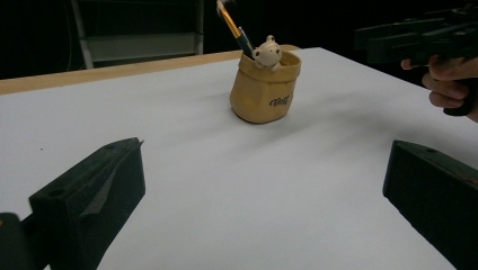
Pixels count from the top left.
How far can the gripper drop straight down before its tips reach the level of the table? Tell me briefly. The drop is 0.10m.
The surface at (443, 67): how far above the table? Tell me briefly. Its height is 0.11m.
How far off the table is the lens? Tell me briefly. The camera is at 0.17m.
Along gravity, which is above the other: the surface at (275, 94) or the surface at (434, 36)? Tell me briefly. It's the surface at (434, 36).
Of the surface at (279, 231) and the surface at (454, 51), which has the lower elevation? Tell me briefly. The surface at (279, 231) is lower.
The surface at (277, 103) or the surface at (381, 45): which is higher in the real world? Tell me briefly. It's the surface at (381, 45).
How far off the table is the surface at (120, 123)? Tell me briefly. It's 0.00m up.
